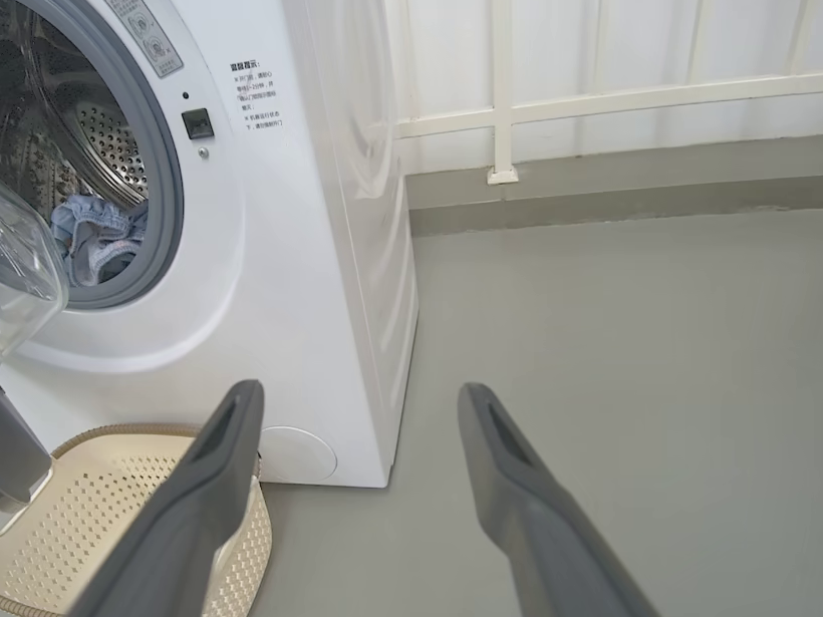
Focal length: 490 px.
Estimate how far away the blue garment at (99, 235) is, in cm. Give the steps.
Actual size ≈ 8.6 cm
Edge pixels: (99, 198), (99, 281)
Apparent size = 281 - 198 = 83 px
Depth = focal length · actual size / apparent size = 490 · 8.6 / 83 = 50.8 cm
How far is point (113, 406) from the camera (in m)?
0.584
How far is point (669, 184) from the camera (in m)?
0.983
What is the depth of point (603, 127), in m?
1.094
